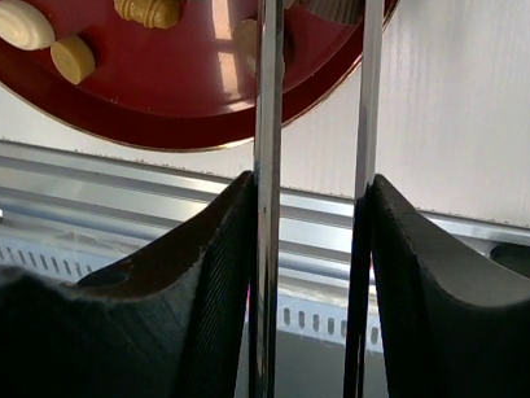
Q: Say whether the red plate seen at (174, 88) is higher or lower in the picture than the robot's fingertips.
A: Higher
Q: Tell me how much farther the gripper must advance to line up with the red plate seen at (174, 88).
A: Roughly 5.0 inches
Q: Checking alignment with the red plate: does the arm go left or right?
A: Left
